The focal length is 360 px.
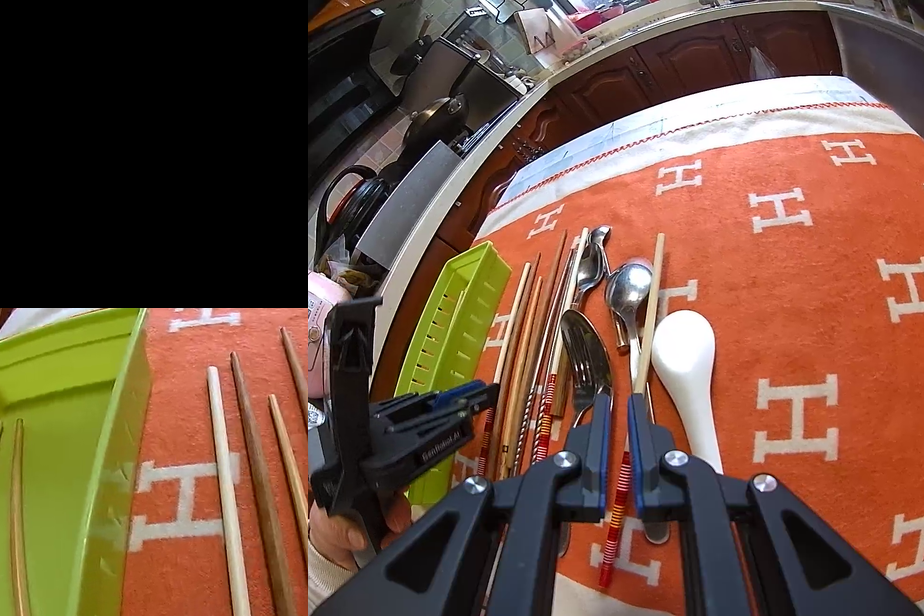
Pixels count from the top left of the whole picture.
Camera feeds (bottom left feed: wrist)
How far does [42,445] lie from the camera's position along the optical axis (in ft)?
0.65

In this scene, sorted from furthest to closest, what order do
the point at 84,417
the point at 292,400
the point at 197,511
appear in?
the point at 84,417 > the point at 292,400 > the point at 197,511

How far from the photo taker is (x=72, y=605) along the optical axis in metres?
0.09

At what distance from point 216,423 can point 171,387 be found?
4.1cm

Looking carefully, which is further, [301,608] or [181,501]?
[181,501]

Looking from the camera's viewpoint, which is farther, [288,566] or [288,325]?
[288,325]

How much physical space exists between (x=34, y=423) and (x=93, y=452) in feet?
0.18

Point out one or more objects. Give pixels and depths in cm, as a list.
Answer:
- lime green tray [69, 350]: 19.9 cm

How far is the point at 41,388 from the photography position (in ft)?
0.72

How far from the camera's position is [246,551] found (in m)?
0.13

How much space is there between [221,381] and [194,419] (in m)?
0.03

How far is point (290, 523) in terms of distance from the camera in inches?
5.35

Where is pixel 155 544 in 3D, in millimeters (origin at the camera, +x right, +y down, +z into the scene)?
(1, 34, 146)

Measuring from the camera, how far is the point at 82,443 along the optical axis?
7.46 inches

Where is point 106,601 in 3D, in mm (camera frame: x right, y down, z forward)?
(-18, 48, 121)

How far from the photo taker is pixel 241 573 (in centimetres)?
12.7

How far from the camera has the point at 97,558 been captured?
11.5cm
